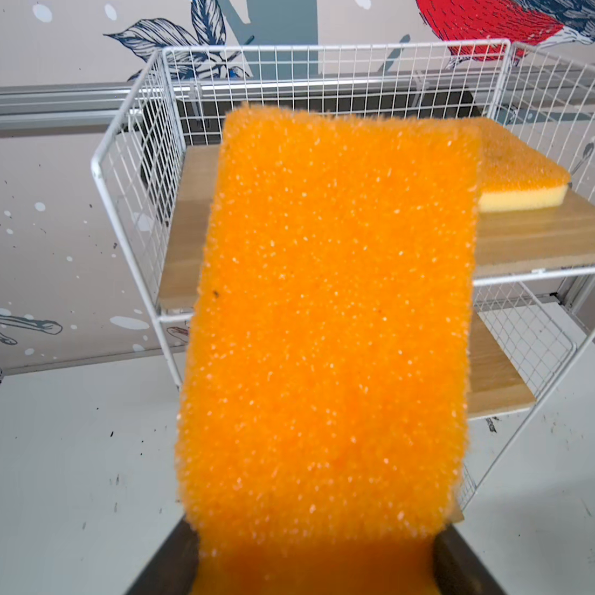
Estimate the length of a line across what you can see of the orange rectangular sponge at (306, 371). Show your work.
Physical size ≈ 6.4 cm
Edge pixels: (187, 363), (466, 383)
Size in the image = √((466 − 187)² + (383 − 363)²) = 280 px
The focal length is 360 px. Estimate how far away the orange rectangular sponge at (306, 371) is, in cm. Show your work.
Depth = focal length × physical size ÷ size in the image = 360 × 6.4 ÷ 280 = 8.2 cm
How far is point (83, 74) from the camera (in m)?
0.44
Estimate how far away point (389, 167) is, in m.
0.09
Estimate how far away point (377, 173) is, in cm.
8.9
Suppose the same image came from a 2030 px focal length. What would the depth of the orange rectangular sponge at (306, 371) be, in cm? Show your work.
Depth = focal length × physical size ÷ size in the image = 2030 × 6.4 ÷ 280 = 46.4 cm
